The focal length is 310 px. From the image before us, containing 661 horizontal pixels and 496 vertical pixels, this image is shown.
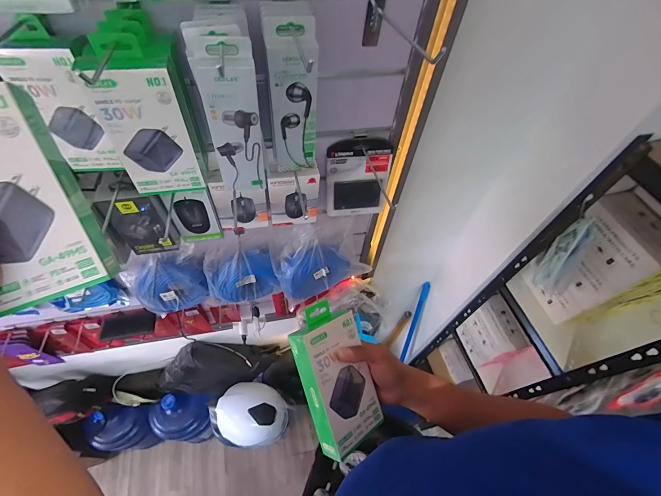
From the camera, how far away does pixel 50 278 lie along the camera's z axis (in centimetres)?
25.3

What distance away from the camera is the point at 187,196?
528 millimetres

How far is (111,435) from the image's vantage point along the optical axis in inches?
50.28

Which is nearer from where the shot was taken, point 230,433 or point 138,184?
point 138,184

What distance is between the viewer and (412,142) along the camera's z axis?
23.41 inches

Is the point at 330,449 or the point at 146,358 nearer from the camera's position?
the point at 330,449

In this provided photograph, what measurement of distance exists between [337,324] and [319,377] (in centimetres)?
7.2

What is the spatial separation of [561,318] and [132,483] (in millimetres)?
1862

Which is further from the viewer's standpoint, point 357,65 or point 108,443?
point 108,443

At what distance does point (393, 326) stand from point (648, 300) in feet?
2.994

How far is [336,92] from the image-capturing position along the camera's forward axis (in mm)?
529

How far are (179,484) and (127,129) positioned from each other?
69.26 inches

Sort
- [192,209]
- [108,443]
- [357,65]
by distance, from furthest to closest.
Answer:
[108,443] → [192,209] → [357,65]

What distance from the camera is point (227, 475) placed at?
1.462m

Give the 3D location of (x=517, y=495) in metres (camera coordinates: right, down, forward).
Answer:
(0.118, 0.156, 0.192)

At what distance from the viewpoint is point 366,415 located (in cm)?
41.3

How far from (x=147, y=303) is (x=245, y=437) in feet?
2.398

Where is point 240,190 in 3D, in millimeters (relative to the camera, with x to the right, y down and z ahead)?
(-161, -102, 547)

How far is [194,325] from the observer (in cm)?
95.0

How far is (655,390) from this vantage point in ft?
1.763

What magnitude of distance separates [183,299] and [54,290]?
536 mm

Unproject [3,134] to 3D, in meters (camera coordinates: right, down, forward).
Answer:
(-0.249, -0.086, 0.230)

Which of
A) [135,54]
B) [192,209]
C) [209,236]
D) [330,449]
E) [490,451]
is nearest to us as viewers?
[490,451]
